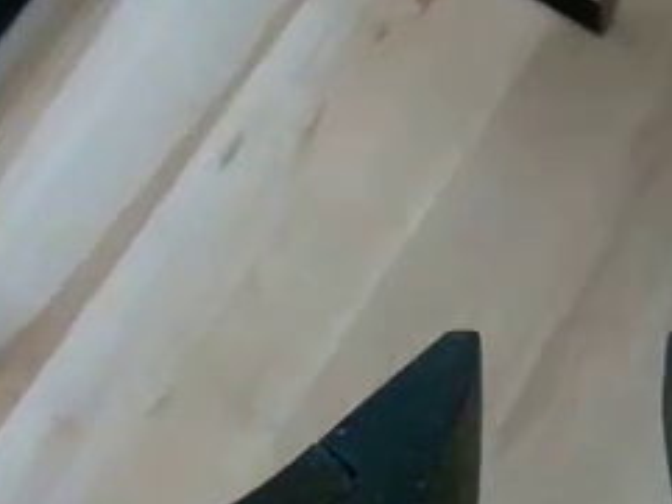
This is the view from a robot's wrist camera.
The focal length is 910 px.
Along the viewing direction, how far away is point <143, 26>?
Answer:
Its depth is about 37.1 centimetres.
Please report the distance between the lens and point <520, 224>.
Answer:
I'd say 32.2 centimetres.
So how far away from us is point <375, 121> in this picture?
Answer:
Estimated at 34.2 centimetres.
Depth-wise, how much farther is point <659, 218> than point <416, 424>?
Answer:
23.2 centimetres more distance.
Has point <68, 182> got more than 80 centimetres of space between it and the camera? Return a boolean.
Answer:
False
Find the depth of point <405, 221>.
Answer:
Roughly 33.3 centimetres.
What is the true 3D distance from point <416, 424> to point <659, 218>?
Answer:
They're about 25.7 centimetres apart.
